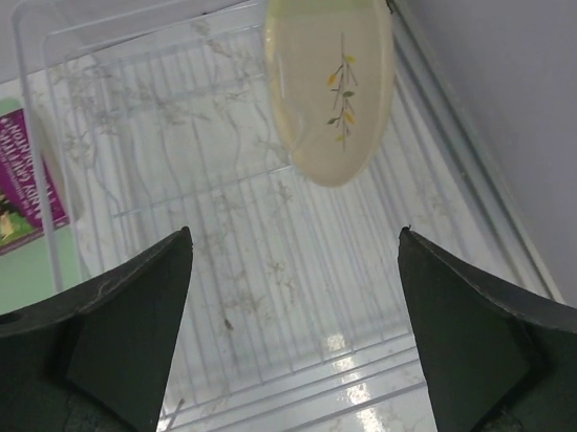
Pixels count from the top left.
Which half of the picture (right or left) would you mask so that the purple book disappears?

left

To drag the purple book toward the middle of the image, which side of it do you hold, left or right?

right

